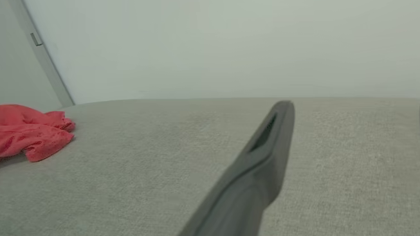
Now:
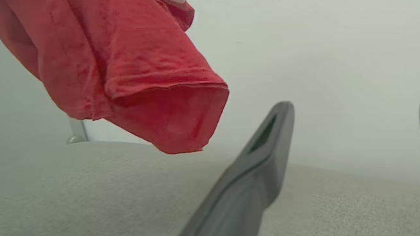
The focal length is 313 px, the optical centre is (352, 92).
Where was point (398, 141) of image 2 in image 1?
[370, 68]
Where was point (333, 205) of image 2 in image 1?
[316, 116]
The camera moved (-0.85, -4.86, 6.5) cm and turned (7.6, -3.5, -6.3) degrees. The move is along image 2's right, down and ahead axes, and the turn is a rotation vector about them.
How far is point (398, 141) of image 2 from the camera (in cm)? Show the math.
Match in image 1: (370, 68)
Lens distortion: small
Without the rotation = (370, 68) rotated by (-7.6, 3.5, 6.3) degrees = (389, 113)
Parallax in y = 113 − 141 = -28 px
Pixels from centre = 113 − 92 = 21 px
Depth = (focal length × move down − pixels from centre × move ahead) / parallax = (313 × (-4.86) − 21 × 6.5) / (-28) = (-1521.18 − 136.5) / (-28) = -1657.68 / (-28) = 59.2 cm
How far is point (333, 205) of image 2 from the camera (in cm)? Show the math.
Match in image 1: (316, 116)
Lens distortion: small
Without the rotation = (316, 116) rotated by (-7.6, 3.5, 6.3) degrees = (330, 155)
Parallax in y = 155 − 205 = -50 px
Pixels from centre = 155 − 92 = 63 px
Depth = (focal length × move down − pixels from centre × move ahead) / parallax = (313 × (-4.86) − 63 × 6.5) / (-50) = (-1521.18 − 409.5) / (-50) = -1930.68 / (-50) = 38.6 cm
